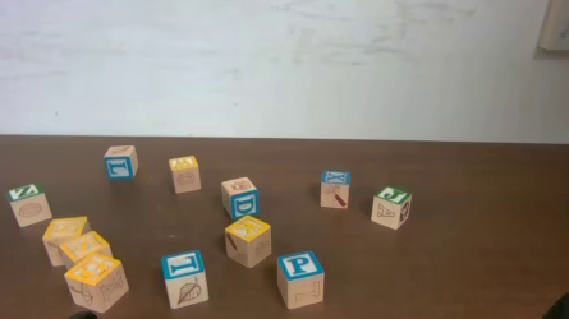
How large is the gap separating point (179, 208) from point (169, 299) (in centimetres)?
15.1

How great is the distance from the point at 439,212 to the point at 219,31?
14.47 inches

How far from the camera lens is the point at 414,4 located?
54.7 cm

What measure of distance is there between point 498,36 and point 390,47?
14.6 cm

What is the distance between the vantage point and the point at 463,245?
0.393 m

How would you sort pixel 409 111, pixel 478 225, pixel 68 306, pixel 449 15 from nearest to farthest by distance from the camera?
pixel 68 306 → pixel 478 225 → pixel 449 15 → pixel 409 111

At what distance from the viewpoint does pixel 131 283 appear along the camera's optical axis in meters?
0.352

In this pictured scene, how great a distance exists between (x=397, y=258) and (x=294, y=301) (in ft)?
0.375

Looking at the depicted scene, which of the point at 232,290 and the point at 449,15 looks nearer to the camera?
the point at 232,290

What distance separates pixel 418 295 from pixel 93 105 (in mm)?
523

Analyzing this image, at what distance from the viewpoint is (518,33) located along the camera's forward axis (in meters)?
0.556

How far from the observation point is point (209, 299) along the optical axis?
33.5 cm

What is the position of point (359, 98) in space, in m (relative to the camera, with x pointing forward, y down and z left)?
(0.607, -0.088, -0.111)

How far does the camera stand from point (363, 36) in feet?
1.862

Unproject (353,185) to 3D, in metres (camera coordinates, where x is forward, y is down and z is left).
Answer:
(0.505, 0.032, -0.085)

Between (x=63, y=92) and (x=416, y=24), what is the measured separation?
50.5 centimetres

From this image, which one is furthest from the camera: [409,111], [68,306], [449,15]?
[409,111]

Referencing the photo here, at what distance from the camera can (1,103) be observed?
0.631 m

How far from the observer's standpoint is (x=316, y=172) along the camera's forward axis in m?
0.534

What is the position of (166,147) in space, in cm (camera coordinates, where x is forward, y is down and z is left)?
(61.0, -1.7, 16.9)

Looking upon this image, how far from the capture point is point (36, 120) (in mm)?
640

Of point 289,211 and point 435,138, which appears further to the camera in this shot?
point 435,138
